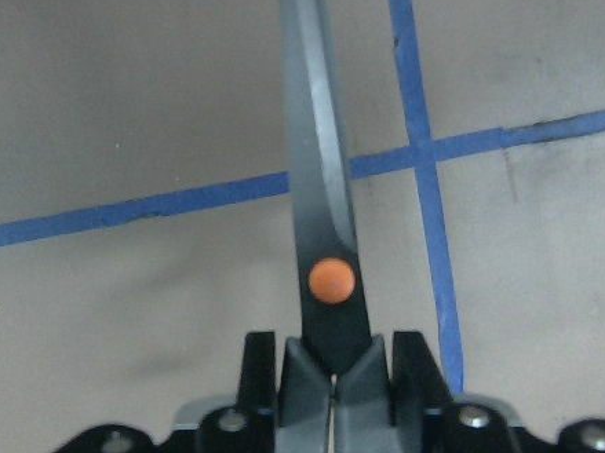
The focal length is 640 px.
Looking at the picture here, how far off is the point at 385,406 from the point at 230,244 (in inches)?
6.23

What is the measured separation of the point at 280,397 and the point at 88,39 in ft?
0.642

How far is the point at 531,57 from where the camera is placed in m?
0.293

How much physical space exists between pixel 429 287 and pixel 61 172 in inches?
6.96

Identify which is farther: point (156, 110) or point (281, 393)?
point (156, 110)

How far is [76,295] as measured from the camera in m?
0.288

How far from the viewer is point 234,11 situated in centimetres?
27.7

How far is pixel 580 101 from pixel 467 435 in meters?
0.238

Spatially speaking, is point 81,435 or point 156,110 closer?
point 81,435

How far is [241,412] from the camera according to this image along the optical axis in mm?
112

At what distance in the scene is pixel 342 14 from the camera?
0.282 m

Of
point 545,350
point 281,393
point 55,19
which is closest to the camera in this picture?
point 281,393

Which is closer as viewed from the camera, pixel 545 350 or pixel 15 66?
pixel 15 66

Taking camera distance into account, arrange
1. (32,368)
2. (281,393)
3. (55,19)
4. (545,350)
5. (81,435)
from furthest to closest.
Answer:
(545,350) → (32,368) → (55,19) → (281,393) → (81,435)

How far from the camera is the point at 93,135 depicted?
0.279m

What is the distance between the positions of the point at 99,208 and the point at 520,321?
20.6 centimetres

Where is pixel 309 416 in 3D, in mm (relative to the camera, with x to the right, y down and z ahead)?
(2, 43, 144)

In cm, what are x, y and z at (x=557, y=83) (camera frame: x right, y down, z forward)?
(11.8, -6.6, 29.7)

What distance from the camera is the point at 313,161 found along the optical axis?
0.148m

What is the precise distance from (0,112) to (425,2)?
0.194 m

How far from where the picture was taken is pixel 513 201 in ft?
0.994

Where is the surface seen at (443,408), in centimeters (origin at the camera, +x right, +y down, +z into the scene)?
(2.5, 3.3, 11.6)

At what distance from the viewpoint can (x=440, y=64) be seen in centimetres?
29.0
